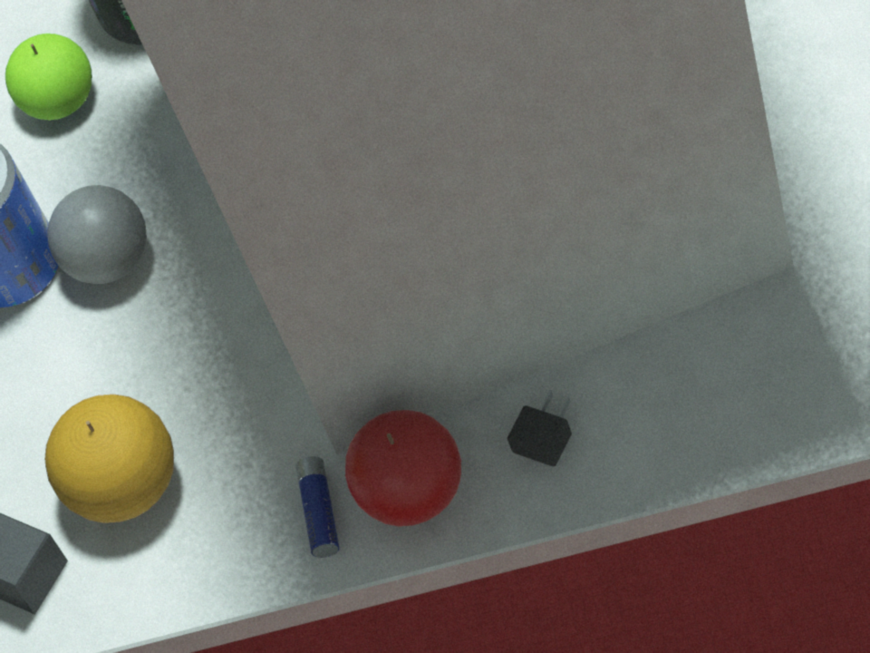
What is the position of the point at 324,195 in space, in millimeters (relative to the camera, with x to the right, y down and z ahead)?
(-63, -75, 1762)

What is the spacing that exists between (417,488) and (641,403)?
0.539 feet

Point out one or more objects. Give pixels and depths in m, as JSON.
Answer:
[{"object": "battery", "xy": [317, 507], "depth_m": 1.953}]

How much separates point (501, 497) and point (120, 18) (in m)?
0.467

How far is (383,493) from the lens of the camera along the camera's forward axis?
1.906 meters

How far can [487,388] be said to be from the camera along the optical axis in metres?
1.988

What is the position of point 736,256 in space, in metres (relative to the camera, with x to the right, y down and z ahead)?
(0.192, -0.045, 1.962)

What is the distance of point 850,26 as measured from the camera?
6.828 ft

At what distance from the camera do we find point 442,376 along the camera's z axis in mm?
1959

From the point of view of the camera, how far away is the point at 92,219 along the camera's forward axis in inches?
80.44

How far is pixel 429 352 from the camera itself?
1931 mm

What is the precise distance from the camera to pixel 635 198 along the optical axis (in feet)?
6.140

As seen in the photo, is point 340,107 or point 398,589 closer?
point 340,107

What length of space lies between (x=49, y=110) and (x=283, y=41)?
535mm

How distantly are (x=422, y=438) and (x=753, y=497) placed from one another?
21.2cm

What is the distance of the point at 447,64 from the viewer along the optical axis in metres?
1.704

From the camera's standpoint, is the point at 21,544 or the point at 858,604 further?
the point at 858,604

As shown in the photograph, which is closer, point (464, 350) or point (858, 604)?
point (464, 350)
